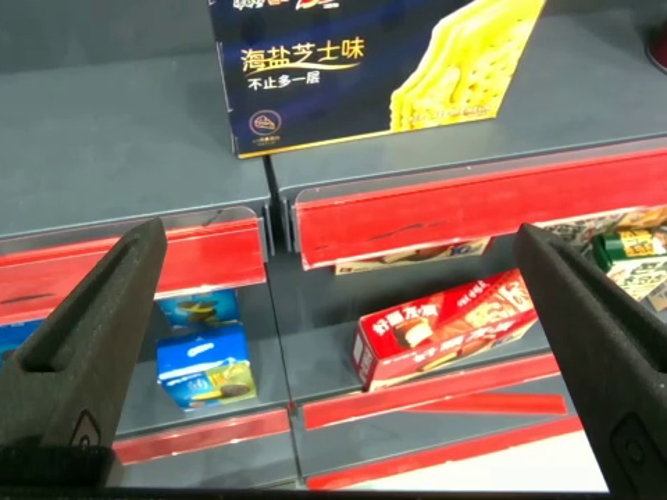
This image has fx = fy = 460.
1. What's the depth of pixel column 173, row 24 in this frame (centimeters)? Tell me briefly.
Estimated at 32.5 cm.
2. From where the camera stands, is pixel column 495, row 224 or pixel column 505, row 311 closer? Tell me briefly.
Looks like pixel column 495, row 224.
3. In terms of distance from the camera, does pixel column 79, row 210 exceed pixel column 639, row 168? (yes/no)
no
4. Find the distance between pixel column 339, row 20 and the camera. I need it in centimeters. Tell me briefly.
20.5 cm, roughly.
5. Kindly provide the distance between pixel column 79, row 210 and pixel column 307, row 61. I need it in centimeters. Tell me briefly.
approx 14.2 cm
